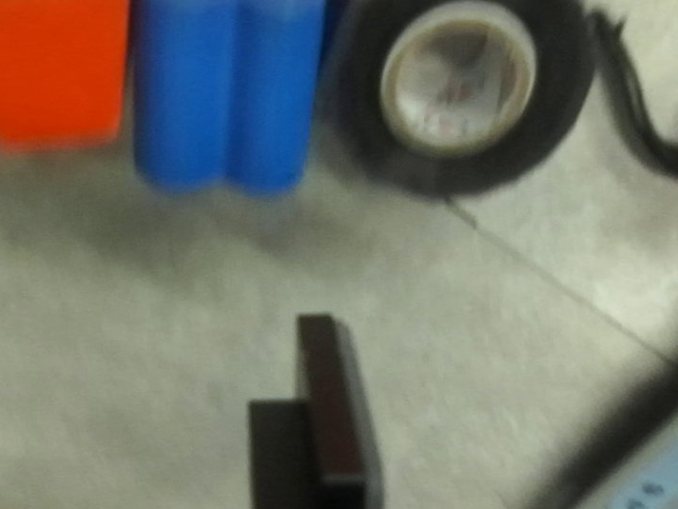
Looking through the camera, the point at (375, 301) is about 28.3 centimeters away.
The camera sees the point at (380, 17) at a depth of 20.5 centimeters.
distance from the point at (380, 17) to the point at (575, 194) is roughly 8.7 centimeters
